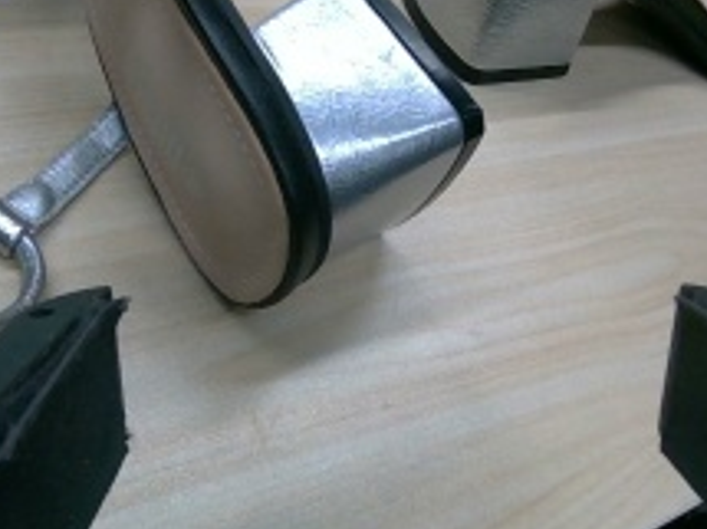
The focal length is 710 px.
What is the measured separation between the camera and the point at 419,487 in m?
0.15

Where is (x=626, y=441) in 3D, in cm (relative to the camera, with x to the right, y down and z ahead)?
(6.7, 4.4, 17.5)

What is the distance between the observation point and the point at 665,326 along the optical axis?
0.669 ft

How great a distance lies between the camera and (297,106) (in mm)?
136

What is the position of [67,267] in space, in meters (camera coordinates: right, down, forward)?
(-0.063, 0.001, 0.155)

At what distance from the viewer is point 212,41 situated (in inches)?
5.16

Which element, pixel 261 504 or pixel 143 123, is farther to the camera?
pixel 143 123

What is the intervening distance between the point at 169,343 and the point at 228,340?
13 millimetres

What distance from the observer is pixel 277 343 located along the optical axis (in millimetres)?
161

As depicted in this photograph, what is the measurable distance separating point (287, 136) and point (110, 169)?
6.7cm

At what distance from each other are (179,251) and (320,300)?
3.5 centimetres

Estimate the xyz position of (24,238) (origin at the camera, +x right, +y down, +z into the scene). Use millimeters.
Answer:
(-71, -6, 152)

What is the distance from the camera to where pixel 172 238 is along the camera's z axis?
0.17 m

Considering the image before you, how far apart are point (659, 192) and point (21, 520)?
22.7 centimetres

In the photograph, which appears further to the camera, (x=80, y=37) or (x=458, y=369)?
(x=80, y=37)

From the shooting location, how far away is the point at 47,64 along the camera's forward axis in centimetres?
18.8

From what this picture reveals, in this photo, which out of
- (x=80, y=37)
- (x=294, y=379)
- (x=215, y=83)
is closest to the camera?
(x=215, y=83)

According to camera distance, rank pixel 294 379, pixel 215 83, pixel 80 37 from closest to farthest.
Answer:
pixel 215 83 → pixel 294 379 → pixel 80 37

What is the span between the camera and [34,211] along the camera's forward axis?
15.8 cm

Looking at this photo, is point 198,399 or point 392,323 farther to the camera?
point 392,323

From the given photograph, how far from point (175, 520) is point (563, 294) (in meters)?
0.12

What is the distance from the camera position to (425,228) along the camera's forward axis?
0.648ft

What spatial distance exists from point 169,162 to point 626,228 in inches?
5.67
